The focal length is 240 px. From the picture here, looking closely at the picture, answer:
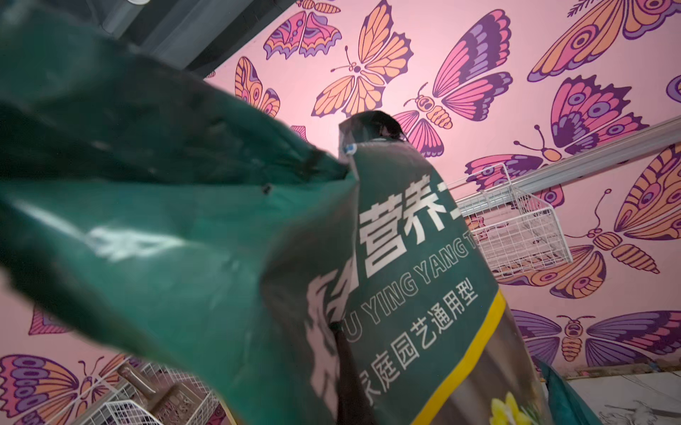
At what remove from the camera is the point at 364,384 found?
6.7 centimetres

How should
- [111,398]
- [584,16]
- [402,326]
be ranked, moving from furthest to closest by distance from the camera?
[111,398]
[584,16]
[402,326]

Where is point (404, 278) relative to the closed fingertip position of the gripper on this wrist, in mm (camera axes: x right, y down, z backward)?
(33, -21, -11)

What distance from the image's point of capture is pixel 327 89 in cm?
55.0

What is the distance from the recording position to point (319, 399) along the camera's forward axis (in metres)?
0.06

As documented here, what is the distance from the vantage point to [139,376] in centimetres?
48.4

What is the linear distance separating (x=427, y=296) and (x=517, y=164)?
491mm

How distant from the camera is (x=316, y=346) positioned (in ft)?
0.20

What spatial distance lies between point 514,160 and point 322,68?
438 millimetres

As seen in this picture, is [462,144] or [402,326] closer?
[402,326]

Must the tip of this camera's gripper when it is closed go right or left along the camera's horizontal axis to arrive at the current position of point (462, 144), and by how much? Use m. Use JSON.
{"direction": "right", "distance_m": 0.269}

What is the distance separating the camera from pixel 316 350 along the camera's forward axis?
0.200 ft

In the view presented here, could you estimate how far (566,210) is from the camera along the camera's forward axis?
455 millimetres

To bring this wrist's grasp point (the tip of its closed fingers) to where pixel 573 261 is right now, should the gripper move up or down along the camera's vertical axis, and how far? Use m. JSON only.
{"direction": "down", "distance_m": 0.048}

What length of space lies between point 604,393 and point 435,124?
57.7 cm

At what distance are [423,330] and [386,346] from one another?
0.02m

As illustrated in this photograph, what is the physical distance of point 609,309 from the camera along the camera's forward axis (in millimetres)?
467

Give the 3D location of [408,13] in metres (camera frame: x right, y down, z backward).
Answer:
(0.154, -0.360, -0.467)

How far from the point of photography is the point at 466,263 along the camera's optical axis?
129 millimetres

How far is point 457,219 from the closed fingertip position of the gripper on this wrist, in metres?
0.10

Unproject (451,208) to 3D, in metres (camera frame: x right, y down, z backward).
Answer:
(0.072, 0.000, -0.142)

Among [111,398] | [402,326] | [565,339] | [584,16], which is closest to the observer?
[402,326]

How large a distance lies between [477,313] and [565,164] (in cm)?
47.7

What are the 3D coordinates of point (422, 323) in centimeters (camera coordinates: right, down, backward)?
(3.9, 4.6, -10.1)

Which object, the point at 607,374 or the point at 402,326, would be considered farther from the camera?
the point at 607,374

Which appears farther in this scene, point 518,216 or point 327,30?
point 327,30
